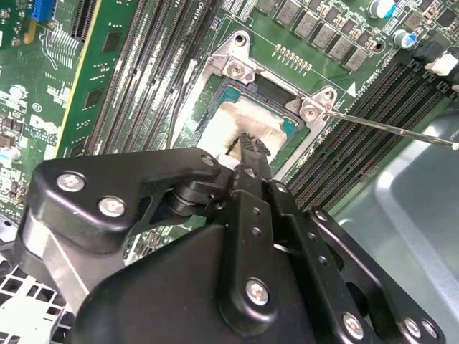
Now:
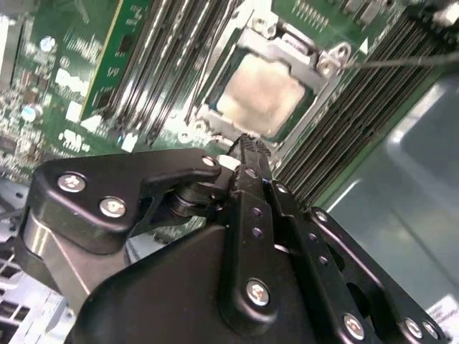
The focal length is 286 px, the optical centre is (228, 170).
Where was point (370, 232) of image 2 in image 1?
hidden
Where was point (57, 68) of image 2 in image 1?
[30, 113]
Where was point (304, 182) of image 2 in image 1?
hidden
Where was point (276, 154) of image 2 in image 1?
hidden
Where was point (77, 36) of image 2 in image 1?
[47, 83]
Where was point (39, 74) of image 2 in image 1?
[12, 118]
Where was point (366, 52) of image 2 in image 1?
[353, 95]
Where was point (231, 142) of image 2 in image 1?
hidden
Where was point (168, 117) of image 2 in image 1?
hidden
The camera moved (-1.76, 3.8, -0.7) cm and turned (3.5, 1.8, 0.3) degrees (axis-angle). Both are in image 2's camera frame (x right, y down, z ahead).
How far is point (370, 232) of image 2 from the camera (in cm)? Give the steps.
Same point in image 1: hidden, so can't triangulate
Depth ≈ 17.4 cm
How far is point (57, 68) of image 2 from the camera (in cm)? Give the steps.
Same point in image 1: (30, 113)
Lens distortion: small
Without the rotation = (30, 113) rotated by (-3.5, -1.8, -0.3) degrees = (18, 131)
Disparity in y = 131 - 68 = 63 px
Pixels from centre = 131 - 170 = -39 px
Depth = (focal length * move down - pixels from centre * move ahead) / disparity = (286 * 3.8 - (-39) * (-0.7)) / 63 = (1086.8 - 27.3) / 63 = 1059.5 / 63 = 16.8 cm
